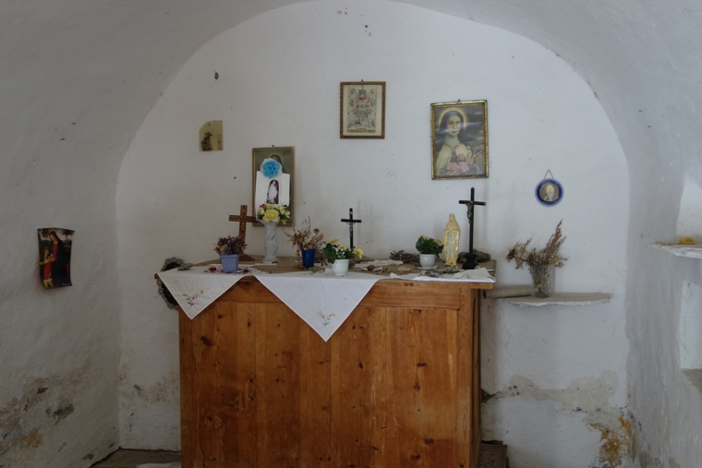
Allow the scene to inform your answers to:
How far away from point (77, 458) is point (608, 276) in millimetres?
3712

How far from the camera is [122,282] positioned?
424 centimetres

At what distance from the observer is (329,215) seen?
3.93 meters

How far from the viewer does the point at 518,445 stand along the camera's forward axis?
12.2ft

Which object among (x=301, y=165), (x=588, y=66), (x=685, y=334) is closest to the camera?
(x=685, y=334)

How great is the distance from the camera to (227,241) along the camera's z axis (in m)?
3.32

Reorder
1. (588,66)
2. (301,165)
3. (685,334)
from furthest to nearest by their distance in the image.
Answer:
(301,165), (588,66), (685,334)

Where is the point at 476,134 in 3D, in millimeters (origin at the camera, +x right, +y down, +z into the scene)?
(828, -660, 3682)

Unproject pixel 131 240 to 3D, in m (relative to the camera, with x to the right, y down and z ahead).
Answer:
(-1.61, 0.05, 4.21)

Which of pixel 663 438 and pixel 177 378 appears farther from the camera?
pixel 177 378

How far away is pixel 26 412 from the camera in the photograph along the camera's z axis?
345cm

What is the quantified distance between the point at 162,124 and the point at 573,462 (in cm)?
368

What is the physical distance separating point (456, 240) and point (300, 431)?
55.0 inches

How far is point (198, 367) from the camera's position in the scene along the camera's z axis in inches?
130

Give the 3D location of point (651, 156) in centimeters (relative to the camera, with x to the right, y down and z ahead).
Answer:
(166, -43, 303)

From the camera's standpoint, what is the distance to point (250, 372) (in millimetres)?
3226

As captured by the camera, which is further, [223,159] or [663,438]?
[223,159]

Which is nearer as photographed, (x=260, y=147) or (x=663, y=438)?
(x=663, y=438)

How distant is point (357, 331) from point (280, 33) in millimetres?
2183

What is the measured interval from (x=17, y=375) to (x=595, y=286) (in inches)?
141

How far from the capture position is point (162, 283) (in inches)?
162

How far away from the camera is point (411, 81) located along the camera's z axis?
3.76m

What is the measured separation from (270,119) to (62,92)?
128 centimetres
